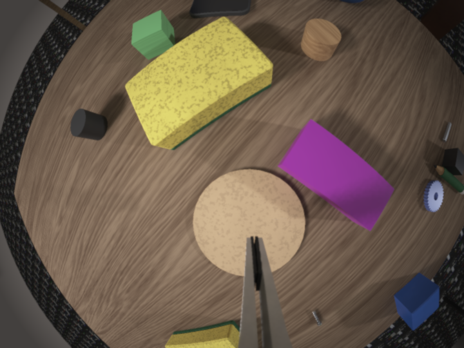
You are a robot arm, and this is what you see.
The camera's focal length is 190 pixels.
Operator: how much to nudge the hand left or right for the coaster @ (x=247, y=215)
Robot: 0.002m left
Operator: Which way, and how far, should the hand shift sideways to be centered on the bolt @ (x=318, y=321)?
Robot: 0.081m right
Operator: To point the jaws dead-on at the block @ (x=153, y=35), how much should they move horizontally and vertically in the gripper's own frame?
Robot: 0.095m left, 0.165m up
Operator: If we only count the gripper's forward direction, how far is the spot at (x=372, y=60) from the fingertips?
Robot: around 0.083m
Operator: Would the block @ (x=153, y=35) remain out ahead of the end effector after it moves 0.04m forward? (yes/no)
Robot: yes
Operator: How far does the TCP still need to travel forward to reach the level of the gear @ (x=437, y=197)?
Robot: around 0.025m
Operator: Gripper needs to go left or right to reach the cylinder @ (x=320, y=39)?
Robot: right
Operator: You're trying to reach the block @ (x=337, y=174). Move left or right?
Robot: right
